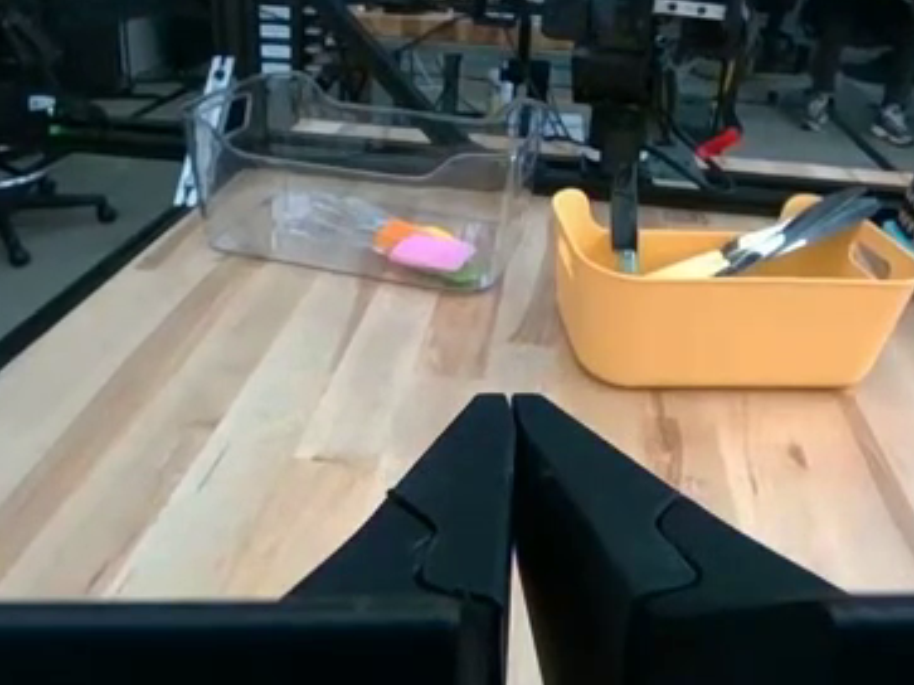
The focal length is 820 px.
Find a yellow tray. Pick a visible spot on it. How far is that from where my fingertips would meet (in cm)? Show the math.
Where the fingertips would meet: pixel (530, 445), depth: about 10.9 cm
Yellow tray: pixel (786, 326), depth: about 46.0 cm
Ahead = object depth - fingertip depth = 46.0 - 10.9 = 35.1 cm
Right of the fingertips: about 17.8 cm
Down from the fingertips: about -0.7 cm
Straight-line distance = sqrt(ahead^2 + right^2 + down^2) = sqrt(35.1^2 + 17.8^2 + (-0.7)^2) = 39.4 cm
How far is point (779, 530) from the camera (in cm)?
37.6
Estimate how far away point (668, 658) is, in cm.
5.7
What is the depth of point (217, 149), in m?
0.613
